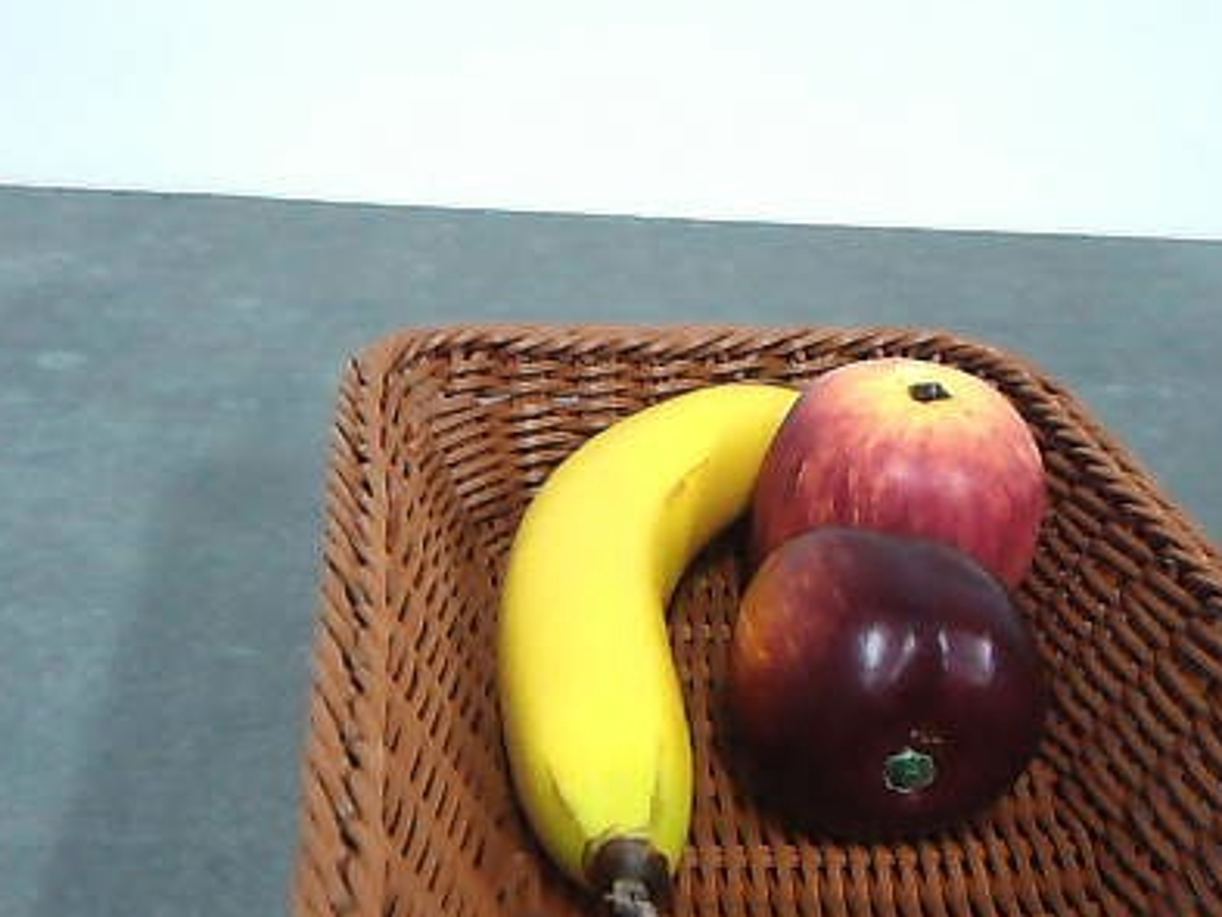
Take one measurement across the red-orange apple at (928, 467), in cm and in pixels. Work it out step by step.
Physical span ≈ 6.6 cm
Edges: (768, 449), (1046, 481)
Span in the image = √((1046 − 768)² + (481 − 449)²) = 280 px
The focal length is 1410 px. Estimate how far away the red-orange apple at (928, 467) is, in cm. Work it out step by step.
Distance = focal length × physical span / span in the image = 1410 × 6.6 / 280 = 33.2 cm
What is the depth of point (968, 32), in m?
0.674
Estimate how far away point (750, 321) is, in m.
0.595
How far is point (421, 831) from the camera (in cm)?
24.3
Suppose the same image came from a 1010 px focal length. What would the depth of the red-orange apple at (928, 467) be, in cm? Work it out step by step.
Distance = focal length × physical span / span in the image = 1010 × 6.6 / 280 = 23.8 cm
